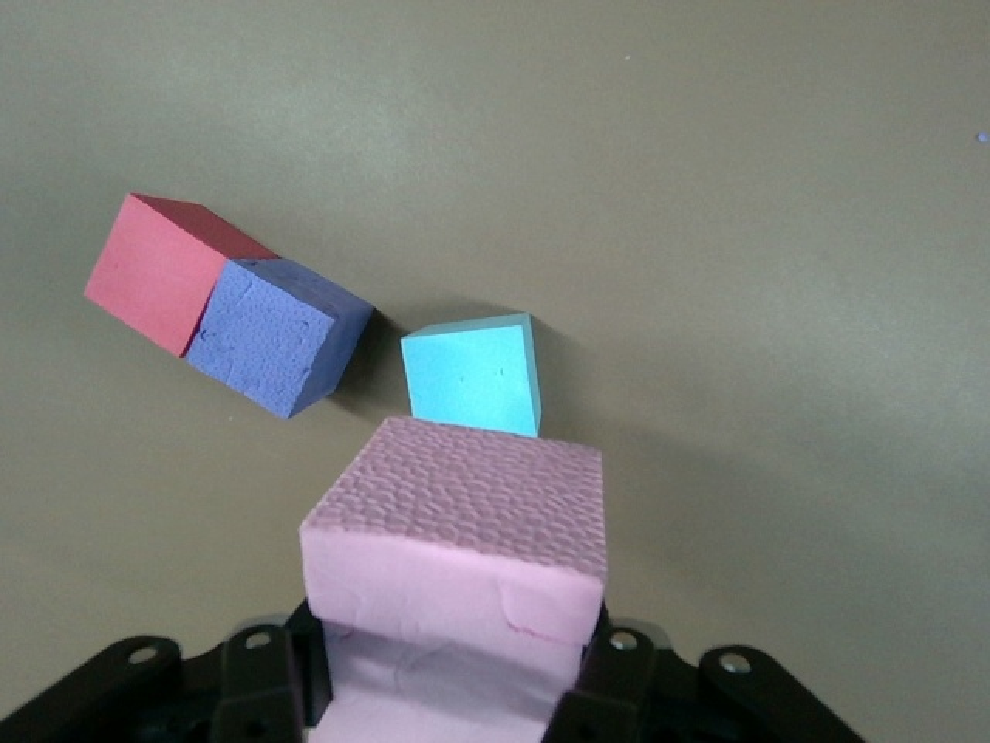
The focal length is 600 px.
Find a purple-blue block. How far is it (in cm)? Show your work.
Pixel: (280, 328)
Opposite edges: (210, 300), (344, 367)
Size in pixels = √((344 − 210)² + (367 − 300)²) = 150 px
Actual size ≈ 7.8 cm
Depth = focal length × actual size / size in pixels = 600 × 7.8 / 150 = 31.2 cm
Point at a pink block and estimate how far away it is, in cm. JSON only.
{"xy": [166, 251], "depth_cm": 29.4}
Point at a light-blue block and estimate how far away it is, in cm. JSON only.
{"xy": [472, 367], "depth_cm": 28.7}
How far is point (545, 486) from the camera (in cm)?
13.2
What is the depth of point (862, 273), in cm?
31.8
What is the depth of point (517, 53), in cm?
31.4
